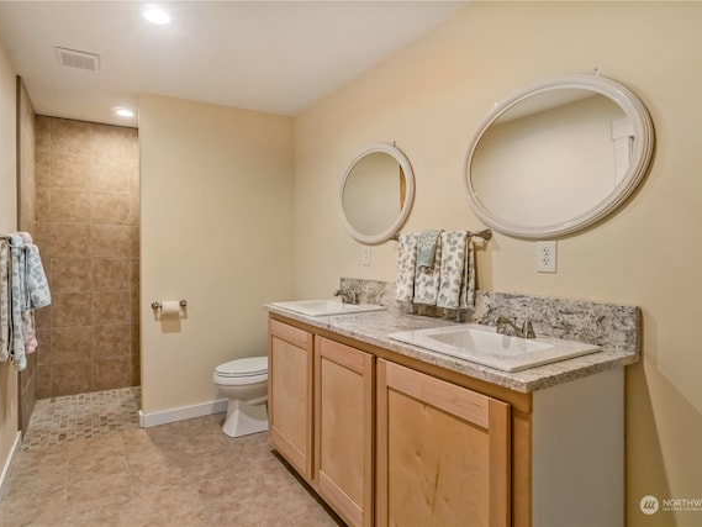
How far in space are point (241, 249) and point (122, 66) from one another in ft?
4.73

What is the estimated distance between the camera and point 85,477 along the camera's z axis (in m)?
2.20

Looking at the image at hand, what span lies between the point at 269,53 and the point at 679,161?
1.99 m

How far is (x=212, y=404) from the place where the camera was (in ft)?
10.3

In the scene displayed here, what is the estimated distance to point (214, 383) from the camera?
2.89m

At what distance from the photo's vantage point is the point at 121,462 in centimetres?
237

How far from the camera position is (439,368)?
133 cm

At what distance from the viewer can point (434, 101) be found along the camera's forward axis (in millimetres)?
2090

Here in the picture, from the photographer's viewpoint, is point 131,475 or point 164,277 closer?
point 131,475

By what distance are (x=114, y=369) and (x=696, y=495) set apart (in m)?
3.90

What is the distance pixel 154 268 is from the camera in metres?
2.90

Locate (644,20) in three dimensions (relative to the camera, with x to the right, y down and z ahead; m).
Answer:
(0.92, -0.77, 1.34)

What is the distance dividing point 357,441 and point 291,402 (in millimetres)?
611

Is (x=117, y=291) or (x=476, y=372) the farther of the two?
(x=117, y=291)

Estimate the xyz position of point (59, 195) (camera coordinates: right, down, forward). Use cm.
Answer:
(-242, -57, 335)

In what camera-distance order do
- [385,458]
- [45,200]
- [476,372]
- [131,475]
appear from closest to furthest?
1. [476,372]
2. [385,458]
3. [131,475]
4. [45,200]

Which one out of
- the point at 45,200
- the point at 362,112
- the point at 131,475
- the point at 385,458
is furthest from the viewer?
the point at 45,200

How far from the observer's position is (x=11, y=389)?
2.34m

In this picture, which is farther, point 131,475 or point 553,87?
point 131,475

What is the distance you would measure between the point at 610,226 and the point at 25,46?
9.65 ft

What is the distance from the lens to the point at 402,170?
2.29 m

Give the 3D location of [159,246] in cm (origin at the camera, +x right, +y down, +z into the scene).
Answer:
(-138, -12, 292)

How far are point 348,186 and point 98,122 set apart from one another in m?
2.39
